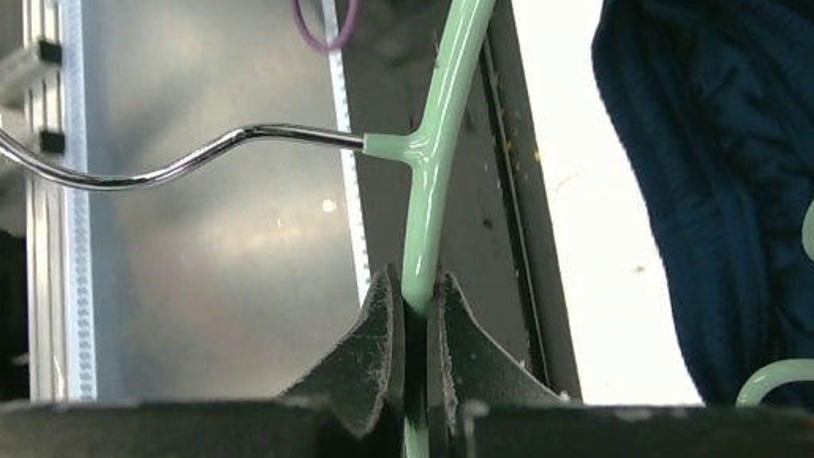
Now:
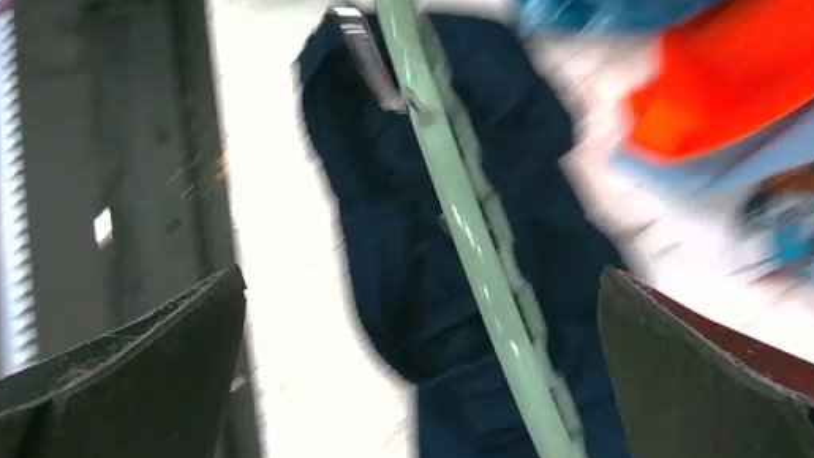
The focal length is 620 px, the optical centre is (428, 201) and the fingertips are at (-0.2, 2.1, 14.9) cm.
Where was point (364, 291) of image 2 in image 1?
[703, 314]
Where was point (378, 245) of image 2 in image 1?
[720, 252]
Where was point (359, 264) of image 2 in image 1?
[693, 278]
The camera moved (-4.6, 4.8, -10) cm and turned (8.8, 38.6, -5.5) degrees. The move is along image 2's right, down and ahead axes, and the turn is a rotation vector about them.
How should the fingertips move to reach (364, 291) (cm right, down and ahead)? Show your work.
Same point in image 1: (703, 314)
Lens distortion: small
With the camera's turn undone = (703, 314) rotated by (-8.8, -38.6, 5.5) degrees = (250, 416)
Shift in y = 416 − 291 = 125 px
Pixels from centre = 416 − 201 = 215 px
Depth = (focal length × move down − pixels from centre × move ahead) / shift = (620 × 4.8 − 215 × (-10)) / 125 = (2976 − (-2150)) / 125 = 5126 / 125 = 41.0 cm
Right of the camera = (x − centre x) × depth / focal length = (364 − 428) × 41.0 / 620 = -4.2 cm
Down from the camera = (y − centre y) × depth / focal length = (291 − 201) × 41.0 / 620 = 6.0 cm
Offset = (right, down, depth) − fingertips = (-4.2, 6.0, 41.0) − (-0.2, 2.1, 14.9) = (-4.0, 3.9, 26.1) cm
Between the fingers? no
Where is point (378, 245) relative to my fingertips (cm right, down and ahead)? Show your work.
Same point in image 1: (720, 252)
Lens distortion: small
With the camera's turn undone = (720, 252) rotated by (-8.8, -38.6, 5.5) degrees = (271, 353)
Shift in y = 353 − 245 = 108 px
Pixels from centre = 353 − 201 = 152 px
Depth = (focal length × move down − pixels from centre × move ahead) / shift = (620 × 4.8 − 152 × (-10)) / 108 = (2976 − (-1520)) / 108 = 4496 / 108 = 41.6 cm
Right of the camera = (x − centre x) × depth / focal length = (378 − 428) × 41.6 / 620 = -3.4 cm
Down from the camera = (y − centre y) × depth / focal length = (245 − 201) × 41.6 / 620 = 3.0 cm
Offset = (right, down, depth) − fingertips = (-3.4, 3.0, 41.6) − (-0.2, 2.1, 14.9) = (-3.2, 0.9, 26.7) cm
Between the fingers? no
